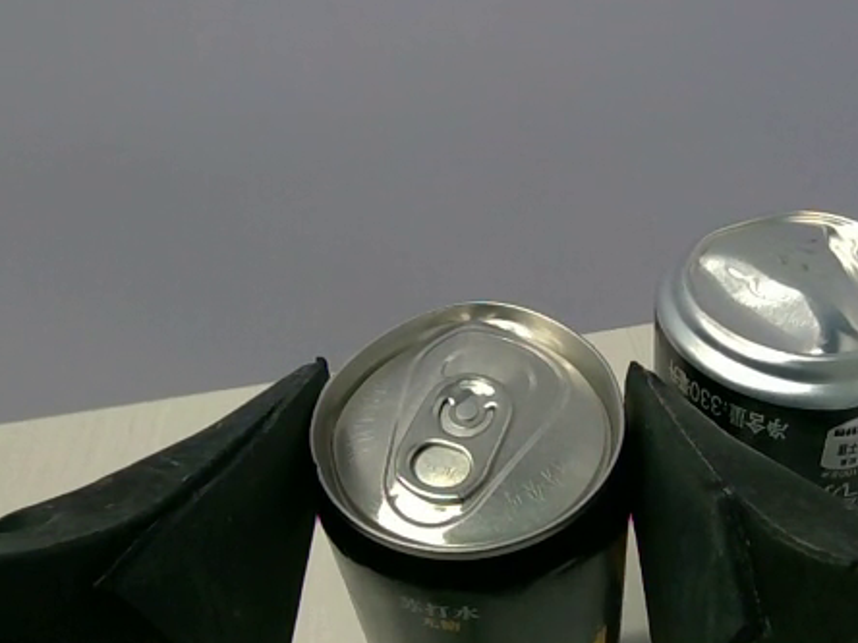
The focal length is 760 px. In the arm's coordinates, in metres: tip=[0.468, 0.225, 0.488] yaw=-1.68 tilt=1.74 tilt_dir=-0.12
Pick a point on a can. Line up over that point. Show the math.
Can: pixel (799, 327)
Where the gripper would land: (475, 387)
Offset right in the image ≈ 0.060 m
Offset up in the image ≈ 0.000 m
Image right, in the arm's axes = (cos(yaw), sin(yaw)) = (cos(-1.68), sin(-1.68)) = (-0.109, -0.994)
Image up, in the arm's axes = (-sin(yaw), cos(yaw)) = (0.994, -0.109)
Move = offset right × image right + offset up × image up = 0.060 × (-0.109, -0.994) + 0.000 × (0.994, -0.109) = (-0.007, -0.060) m
Target = tip + move = (0.468, 0.225) + (-0.007, -0.060) = (0.461, 0.165) m
Length of the move = √((-0.007)² + (-0.060)²) = 0.060 m
Lined up before moving (within 0.02 m)? 0.060 ≥ 0.02, so no
